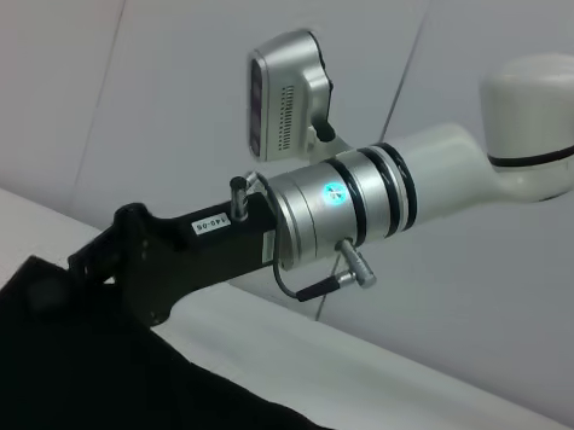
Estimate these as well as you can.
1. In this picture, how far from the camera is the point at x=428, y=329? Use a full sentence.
The scene depth at the point at x=428, y=329 is 89.6 cm.
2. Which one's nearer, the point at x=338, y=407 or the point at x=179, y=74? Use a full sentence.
Of the point at x=338, y=407 and the point at x=179, y=74, the lower depth value goes to the point at x=338, y=407.
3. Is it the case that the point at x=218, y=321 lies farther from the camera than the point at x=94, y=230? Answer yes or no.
no
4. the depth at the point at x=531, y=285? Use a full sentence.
From the lens, the point at x=531, y=285 is about 86.8 cm away.
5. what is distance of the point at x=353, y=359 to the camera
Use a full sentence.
The z-distance from the camera to the point at x=353, y=359 is 80.3 cm.
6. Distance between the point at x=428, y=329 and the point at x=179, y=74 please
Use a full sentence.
A string stretched from the point at x=428, y=329 to the point at x=179, y=74 would measure 44.5 cm.
